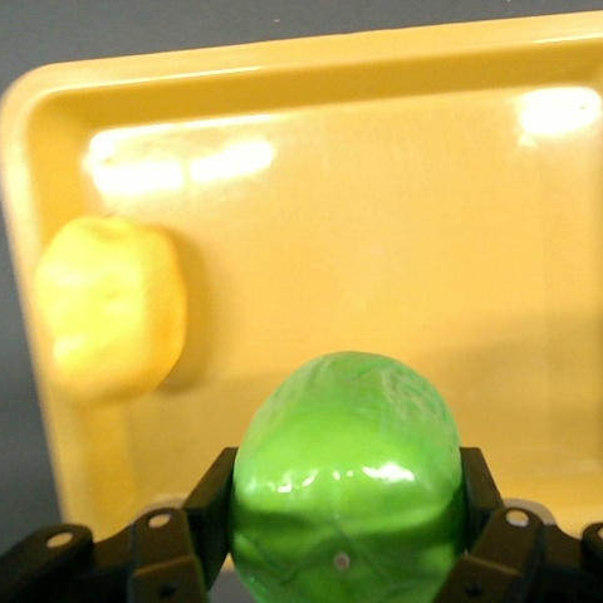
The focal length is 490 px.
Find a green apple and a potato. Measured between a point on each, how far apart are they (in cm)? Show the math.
Green apple: at (344, 415), depth ≈ 12.6 cm
Potato: at (108, 305), depth ≈ 23.0 cm
Offset across the image ≈ 12.2 cm
Depth offset = 23.0 - 12.6 = 10.4 cm
Total distance = √(offset across the image² + depth offset²) = √(12.2² + 10.4²) = 16.0 cm
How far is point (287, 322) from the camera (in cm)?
27.8
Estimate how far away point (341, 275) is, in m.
0.275
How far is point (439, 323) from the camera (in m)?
0.278
